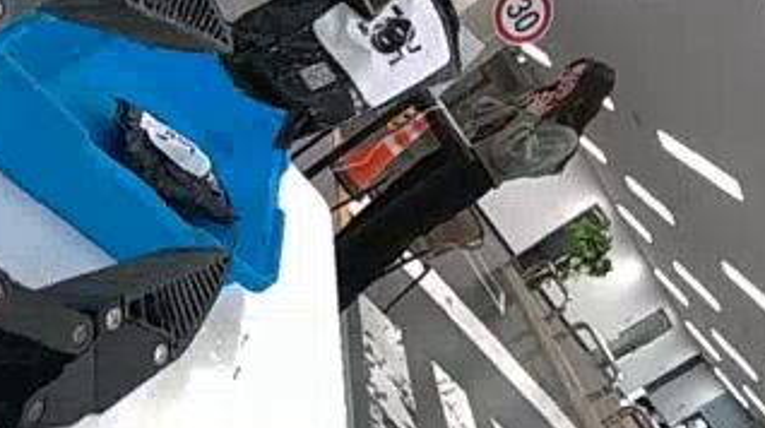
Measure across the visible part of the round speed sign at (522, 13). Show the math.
Physical size ≈ 40.2 cm
Edges: (494, 13), (552, 13)
Size in the image = 552 − 494 = 58 px
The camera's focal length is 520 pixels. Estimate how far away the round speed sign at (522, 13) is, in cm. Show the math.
Distance = focal length × physical size / size in the image = 520 × 40.2 / 58 = 360.4 cm
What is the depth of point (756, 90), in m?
3.340
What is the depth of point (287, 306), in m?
0.534
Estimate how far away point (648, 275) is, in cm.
667.2
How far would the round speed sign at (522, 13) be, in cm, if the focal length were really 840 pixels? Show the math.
Distance = focal length × physical size / size in the image = 840 × 40.2 / 58 = 582.2 cm
